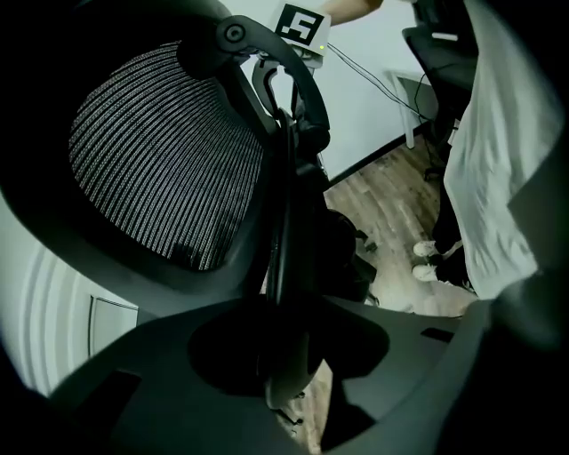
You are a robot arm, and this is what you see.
Prompt: Point to a wooden floor, then give the depth in metres.
Response: <391, 204>, 0.845 metres

